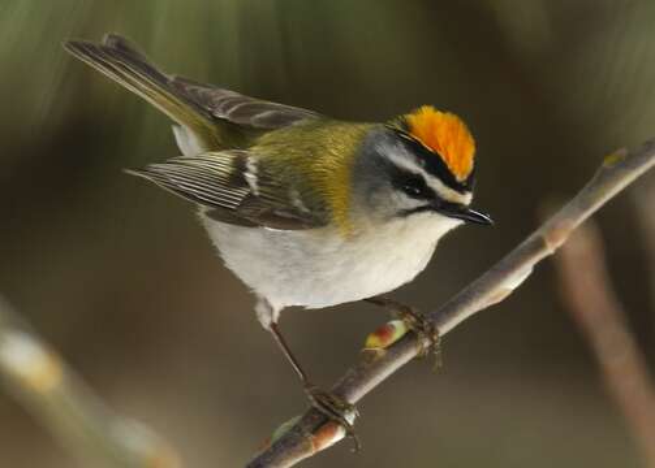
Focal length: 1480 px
| the small bird at column 306, row 190 est. width (metres) | 0.037 |
